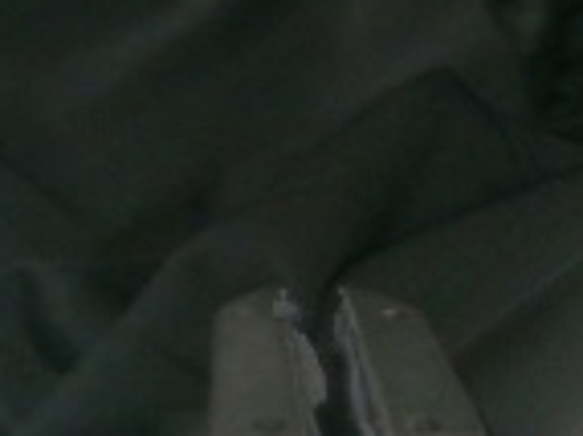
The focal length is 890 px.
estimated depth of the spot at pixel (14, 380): 6 inches
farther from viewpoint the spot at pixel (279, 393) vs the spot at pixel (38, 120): The spot at pixel (38, 120)
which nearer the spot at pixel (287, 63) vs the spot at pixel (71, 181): The spot at pixel (71, 181)
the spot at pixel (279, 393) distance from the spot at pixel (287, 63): 6 inches
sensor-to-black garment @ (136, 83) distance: 8 inches
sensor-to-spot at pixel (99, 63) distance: 8 inches
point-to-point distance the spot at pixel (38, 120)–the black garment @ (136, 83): 1 inch
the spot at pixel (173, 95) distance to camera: 8 inches
